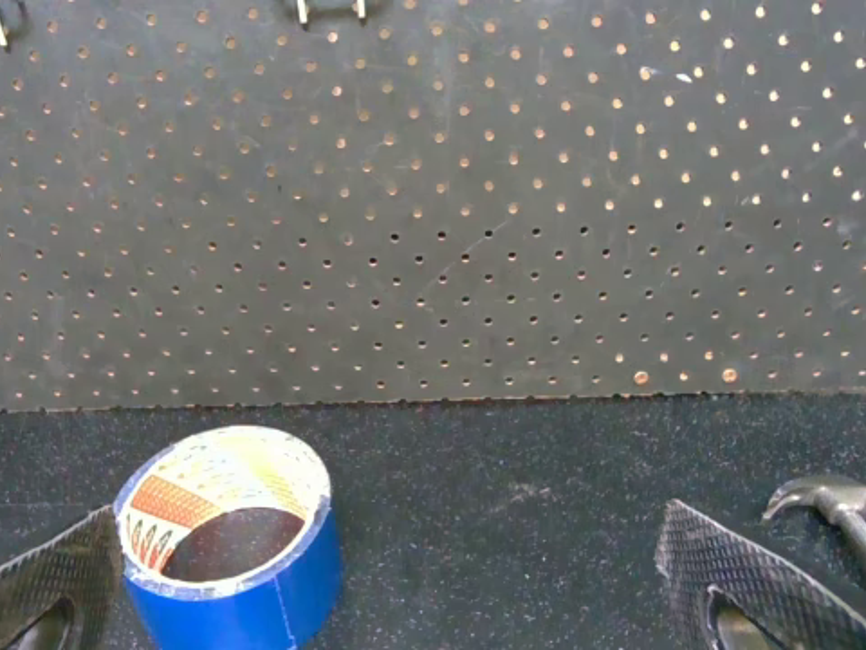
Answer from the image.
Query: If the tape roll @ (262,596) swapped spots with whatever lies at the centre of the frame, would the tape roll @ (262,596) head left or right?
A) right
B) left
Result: A
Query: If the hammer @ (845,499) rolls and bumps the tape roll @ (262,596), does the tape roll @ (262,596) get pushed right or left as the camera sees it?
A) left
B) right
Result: A
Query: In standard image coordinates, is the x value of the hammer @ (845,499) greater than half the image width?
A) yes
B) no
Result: A
